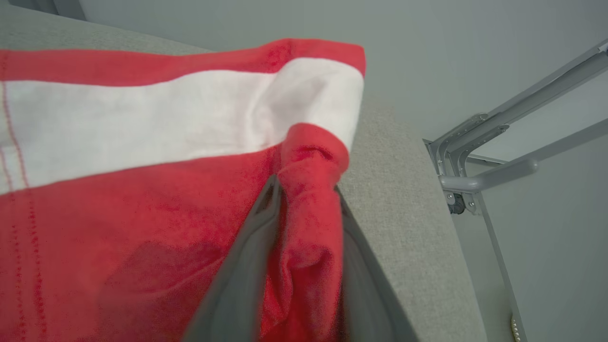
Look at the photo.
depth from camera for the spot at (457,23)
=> Estimated at 386 millimetres.
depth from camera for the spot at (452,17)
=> Estimated at 377 millimetres.
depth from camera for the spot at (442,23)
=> Estimated at 386 millimetres.
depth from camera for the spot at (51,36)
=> Estimated at 162 millimetres.
